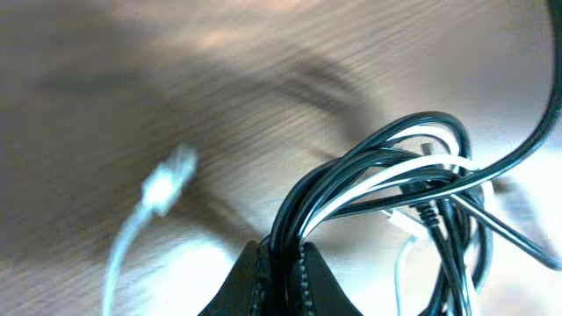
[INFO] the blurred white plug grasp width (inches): 0.6
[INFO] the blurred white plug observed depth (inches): 5.4
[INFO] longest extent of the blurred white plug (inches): 1.4
